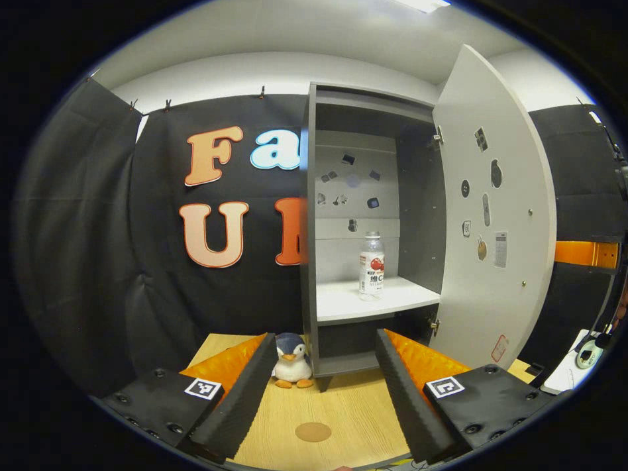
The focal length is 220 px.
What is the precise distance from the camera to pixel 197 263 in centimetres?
86.3

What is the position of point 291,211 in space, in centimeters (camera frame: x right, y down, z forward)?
(-10.1, -11.9, 91.8)

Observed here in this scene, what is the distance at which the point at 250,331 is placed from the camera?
93.7 centimetres

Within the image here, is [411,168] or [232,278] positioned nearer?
[411,168]

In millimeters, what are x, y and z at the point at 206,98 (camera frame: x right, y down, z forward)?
(-590, -836, 798)

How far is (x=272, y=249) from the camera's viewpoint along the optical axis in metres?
0.93

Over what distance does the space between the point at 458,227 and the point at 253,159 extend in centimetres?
85.5

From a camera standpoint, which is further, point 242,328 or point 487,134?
point 242,328

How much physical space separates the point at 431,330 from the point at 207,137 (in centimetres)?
126.5

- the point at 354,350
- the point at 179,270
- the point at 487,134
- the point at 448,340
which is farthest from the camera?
the point at 179,270

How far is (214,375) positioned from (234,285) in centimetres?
90.2

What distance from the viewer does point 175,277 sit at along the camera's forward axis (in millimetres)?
845

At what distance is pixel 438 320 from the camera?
49.8cm

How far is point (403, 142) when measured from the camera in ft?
2.25

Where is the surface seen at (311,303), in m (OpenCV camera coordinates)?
(-0.006, 0.165, 0.430)

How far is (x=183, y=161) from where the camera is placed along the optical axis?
2.640 feet

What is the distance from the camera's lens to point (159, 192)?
0.78 meters

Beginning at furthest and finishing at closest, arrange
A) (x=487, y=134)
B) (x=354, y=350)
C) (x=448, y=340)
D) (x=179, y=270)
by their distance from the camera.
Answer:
(x=179, y=270), (x=354, y=350), (x=448, y=340), (x=487, y=134)

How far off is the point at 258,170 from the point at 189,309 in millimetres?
829

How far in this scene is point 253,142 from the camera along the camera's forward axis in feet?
2.86

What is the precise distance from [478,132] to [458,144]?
83mm

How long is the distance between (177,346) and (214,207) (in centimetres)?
88.1

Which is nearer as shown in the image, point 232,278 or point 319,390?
point 319,390
